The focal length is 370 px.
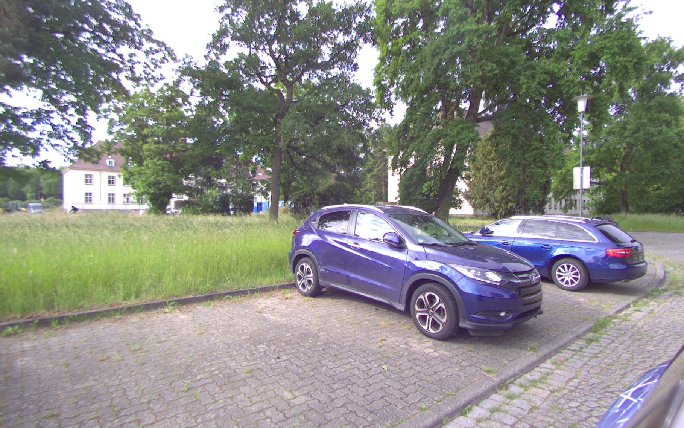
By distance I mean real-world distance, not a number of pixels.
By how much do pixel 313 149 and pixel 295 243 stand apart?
23.6 metres

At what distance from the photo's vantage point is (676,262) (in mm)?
11905

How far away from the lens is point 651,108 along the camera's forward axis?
4591 centimetres

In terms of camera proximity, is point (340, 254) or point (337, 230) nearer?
point (340, 254)

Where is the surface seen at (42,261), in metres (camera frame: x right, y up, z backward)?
(-4.22, -0.64, -5.16)

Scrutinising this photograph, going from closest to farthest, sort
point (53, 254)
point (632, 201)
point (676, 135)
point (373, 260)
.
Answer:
point (373, 260), point (53, 254), point (676, 135), point (632, 201)

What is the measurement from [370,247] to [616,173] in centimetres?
6579

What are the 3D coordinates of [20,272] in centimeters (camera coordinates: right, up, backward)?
(-434, -76, -493)

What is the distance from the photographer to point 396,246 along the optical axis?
5.11 m

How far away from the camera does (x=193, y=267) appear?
6.60 m

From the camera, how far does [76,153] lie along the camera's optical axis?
24.3 meters

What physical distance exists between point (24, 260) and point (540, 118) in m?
24.6

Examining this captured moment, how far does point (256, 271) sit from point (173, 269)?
1544 mm

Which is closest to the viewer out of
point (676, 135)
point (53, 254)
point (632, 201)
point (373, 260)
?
point (373, 260)

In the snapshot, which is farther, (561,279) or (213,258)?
(561,279)

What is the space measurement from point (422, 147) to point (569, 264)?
1805cm

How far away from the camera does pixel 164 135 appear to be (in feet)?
143

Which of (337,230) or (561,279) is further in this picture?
(561,279)

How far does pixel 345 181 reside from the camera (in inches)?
1153

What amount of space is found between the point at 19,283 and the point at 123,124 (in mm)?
52072

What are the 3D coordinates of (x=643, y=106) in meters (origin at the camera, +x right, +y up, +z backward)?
(36.55, 12.56, -46.13)

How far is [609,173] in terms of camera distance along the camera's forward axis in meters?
57.0

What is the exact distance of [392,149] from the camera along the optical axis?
31935 millimetres
